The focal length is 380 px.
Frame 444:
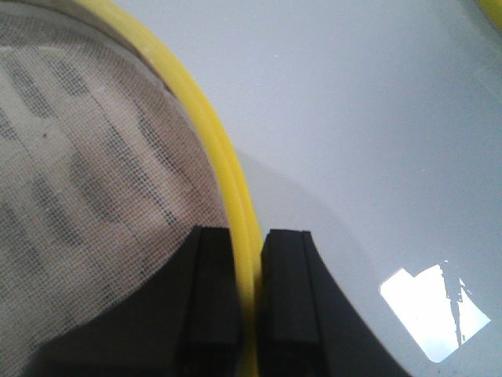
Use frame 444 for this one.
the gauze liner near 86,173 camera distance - 6.3 inches
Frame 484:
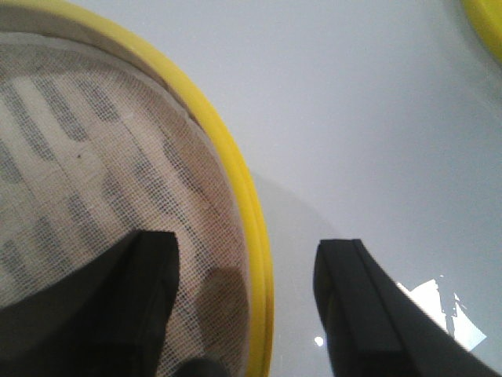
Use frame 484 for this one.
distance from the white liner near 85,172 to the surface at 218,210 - 3.0 inches
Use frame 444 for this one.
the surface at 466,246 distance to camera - 8.9 inches
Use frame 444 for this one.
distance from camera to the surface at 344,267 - 8.9 inches
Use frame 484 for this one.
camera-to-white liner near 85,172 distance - 8.3 inches
